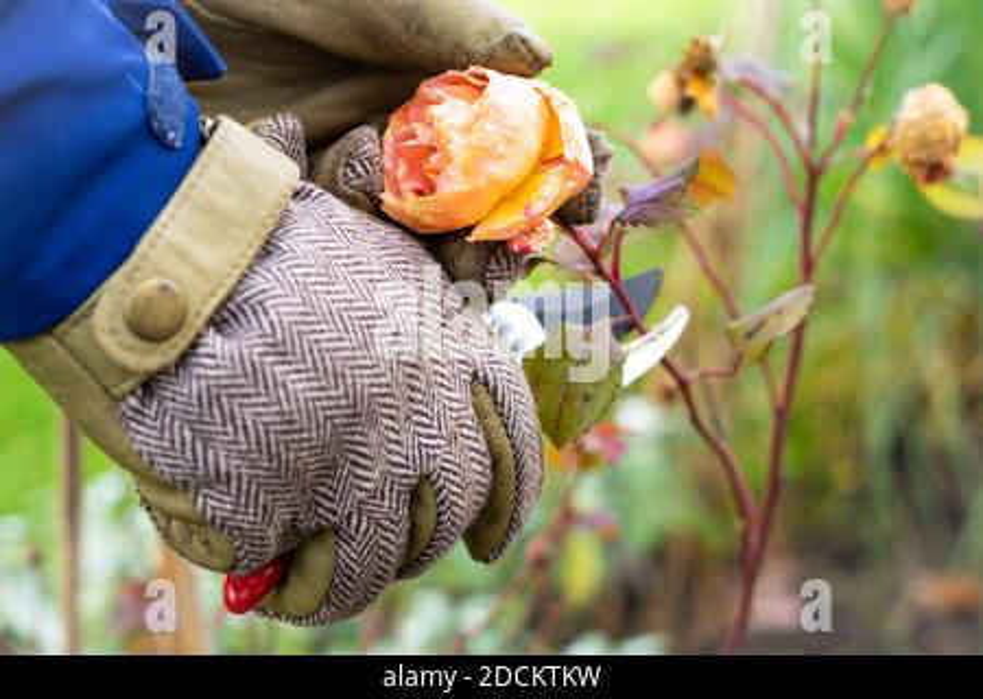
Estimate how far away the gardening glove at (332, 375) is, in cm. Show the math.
Edge pixels: (261, 250), (501, 557)
Real size ≈ 10.4 cm
Apparent size = √((501 − 261)² + (557 − 250)²) = 390 px
Focal length ≈ 2930 px
Depth = focal length × real size ÷ apparent size = 2930 × 10.4 ÷ 390 = 78.1 cm
